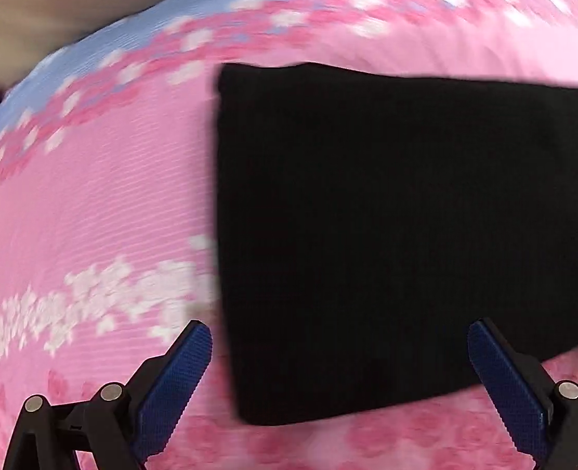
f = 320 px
i need the depth for the pink flowered bedspread @ (94, 207)

Close to 267 millimeters.

Distance of the black pants @ (405, 227) from the lens?

The black pants @ (405, 227) sits about 194 millimeters away.

So how far away from us is point (519, 265) in this picture?

I'd say 172 millimeters.

what depth is point (393, 459) at

Roughly 161 millimeters.

Tell me the distance from the viewpoint to point (326, 198).

Approximately 208 millimeters.

